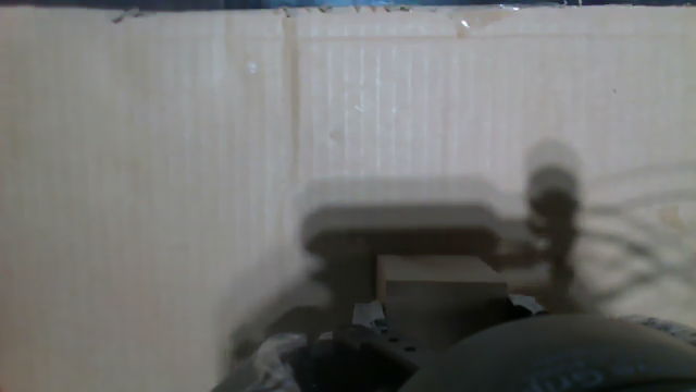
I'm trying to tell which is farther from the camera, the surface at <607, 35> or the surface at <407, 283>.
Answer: surface at <607, 35>
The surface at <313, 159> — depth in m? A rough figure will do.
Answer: 0.24
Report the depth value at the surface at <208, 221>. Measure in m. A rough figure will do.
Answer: 0.24
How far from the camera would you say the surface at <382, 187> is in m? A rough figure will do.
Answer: 0.24
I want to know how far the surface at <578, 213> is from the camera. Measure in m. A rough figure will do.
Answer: 0.24
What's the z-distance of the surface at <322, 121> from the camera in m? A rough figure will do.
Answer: 0.24
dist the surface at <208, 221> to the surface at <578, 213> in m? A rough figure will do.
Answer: 0.18
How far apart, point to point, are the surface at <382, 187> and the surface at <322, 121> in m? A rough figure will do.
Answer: 0.04
